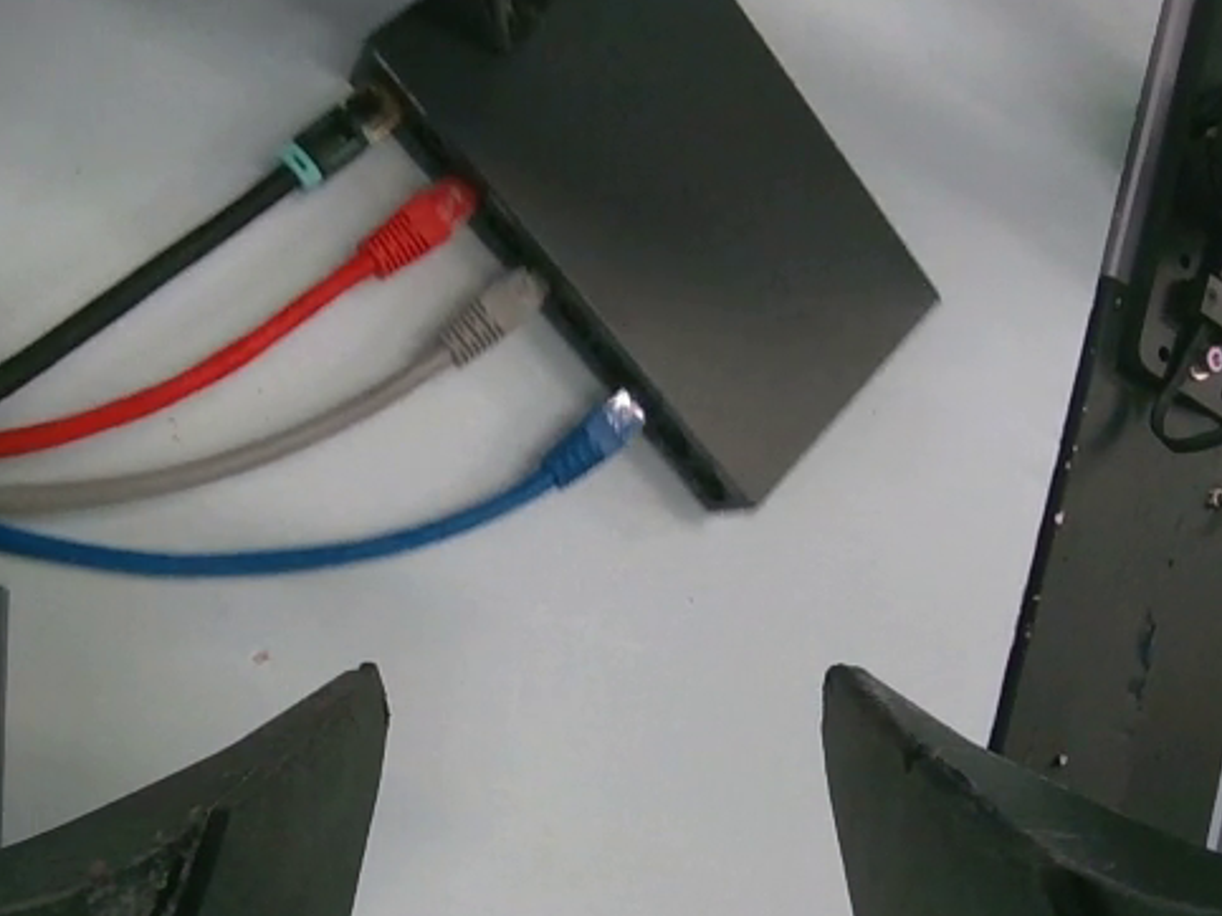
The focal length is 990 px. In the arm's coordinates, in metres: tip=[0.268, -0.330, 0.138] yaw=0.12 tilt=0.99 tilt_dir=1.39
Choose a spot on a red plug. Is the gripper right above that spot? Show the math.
Red plug: pixel (446, 203)
Going straight down, the gripper lands at: (416, 644)
Error right in the image ≈ 0.004 m
Error up in the image ≈ 0.114 m
Image right, in the arm's axes = (cos(yaw), sin(yaw)) = (cos(0.12), sin(0.12)) = (0.993, 0.120)
Image up, in the arm's axes = (-sin(yaw), cos(yaw)) = (-0.120, 0.993)
Move = error right · image right + error up · image up = 0.004 · (0.993, 0.120) + 0.114 · (-0.120, 0.993) = (-0.010, 0.114) m
Goal = tip + move = (0.268, -0.330) + (-0.010, 0.114) = (0.258, -0.216) m
Length of the move = √((-0.010)² + 0.114²) = 0.114 m
Lined up (within 0.02 m)? 0.114 ≥ 0.02, so no
